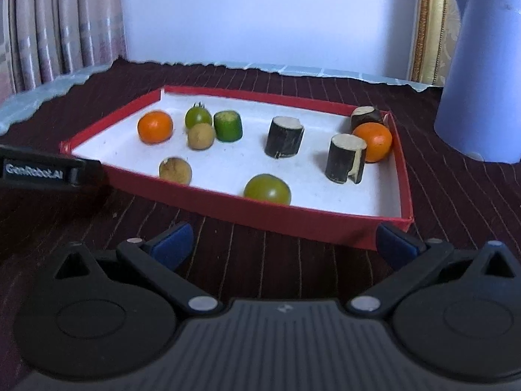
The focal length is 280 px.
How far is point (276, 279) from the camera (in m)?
0.157
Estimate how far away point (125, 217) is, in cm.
19.3
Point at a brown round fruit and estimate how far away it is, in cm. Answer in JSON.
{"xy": [175, 169], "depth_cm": 21.4}
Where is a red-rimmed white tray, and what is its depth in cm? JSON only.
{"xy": [326, 211], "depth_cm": 16.5}
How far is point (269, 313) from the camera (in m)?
0.054
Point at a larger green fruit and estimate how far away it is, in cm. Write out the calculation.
Location: (268, 187)
Edge pixels: (246, 184), (290, 192)
Apparent size = sqrt((290 - 246)^2 + (192 - 184)^2) = 45 px
Physical size: about 3.2 cm
Depth = focal length * physical size / apparent size = 280 * 3.2 / 45 = 19.9 cm
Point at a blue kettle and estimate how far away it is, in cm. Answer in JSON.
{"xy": [489, 115], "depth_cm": 26.6}
